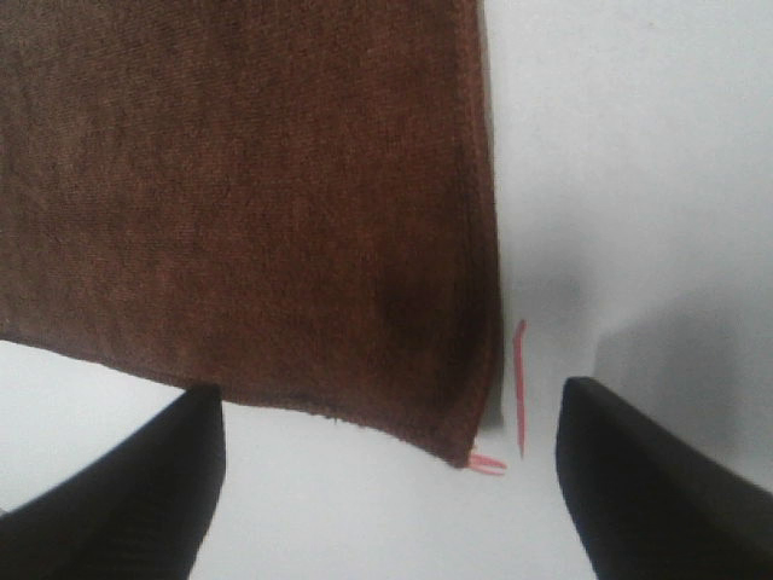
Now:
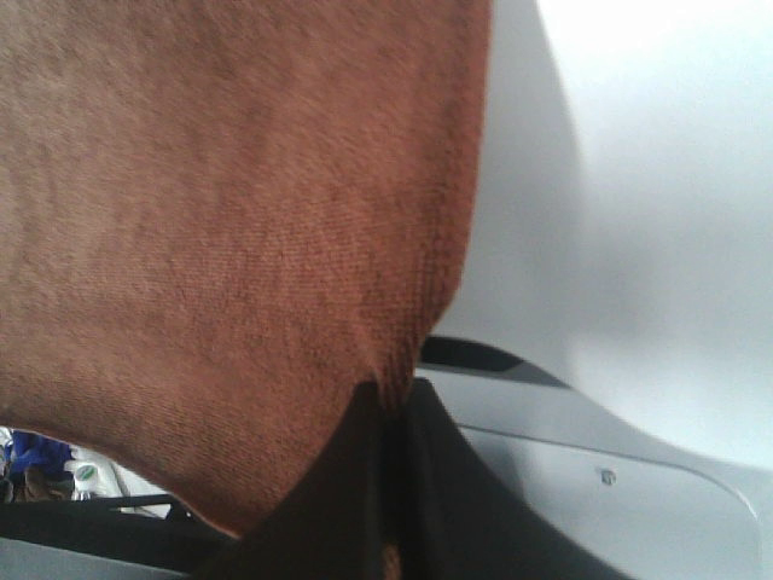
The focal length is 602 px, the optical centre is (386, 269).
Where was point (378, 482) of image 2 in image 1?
on the gripper
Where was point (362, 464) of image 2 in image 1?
on the gripper
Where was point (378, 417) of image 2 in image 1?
on the gripper
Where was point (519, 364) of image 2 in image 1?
out of view
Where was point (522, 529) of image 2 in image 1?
on the gripper
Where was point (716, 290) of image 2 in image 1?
out of view
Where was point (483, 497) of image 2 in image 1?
on the gripper
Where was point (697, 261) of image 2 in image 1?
out of view
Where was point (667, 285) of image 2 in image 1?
out of view
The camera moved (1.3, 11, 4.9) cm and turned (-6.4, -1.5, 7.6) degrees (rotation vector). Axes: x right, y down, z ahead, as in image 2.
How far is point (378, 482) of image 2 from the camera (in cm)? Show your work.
In image 1: it moves with the camera, so can't triangulate
Depth by eye ≈ 8.5 cm
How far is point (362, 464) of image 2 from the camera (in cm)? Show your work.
In image 1: it moves with the camera, so can't triangulate
Depth by eye ≈ 8.6 cm
